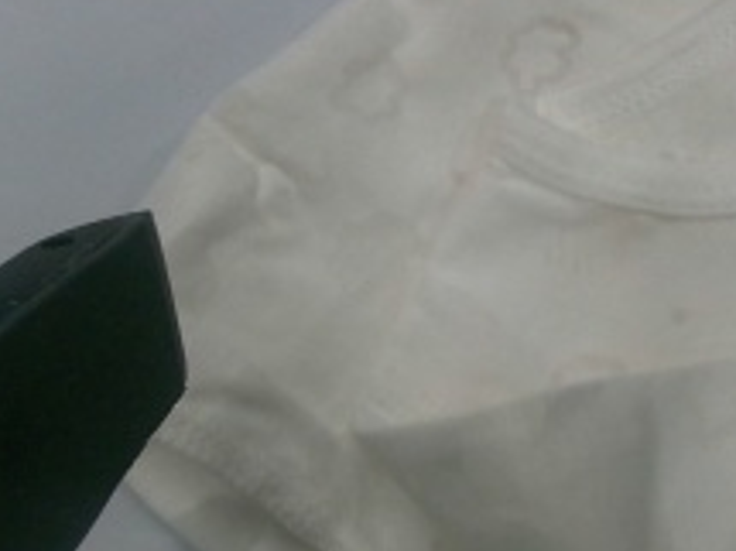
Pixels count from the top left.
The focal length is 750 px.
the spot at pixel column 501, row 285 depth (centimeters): 14.5
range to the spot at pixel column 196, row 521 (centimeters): 13.2
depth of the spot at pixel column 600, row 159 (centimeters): 15.4
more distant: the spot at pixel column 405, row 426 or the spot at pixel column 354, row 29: spot at pixel column 354, row 29
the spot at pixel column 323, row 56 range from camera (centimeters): 16.4
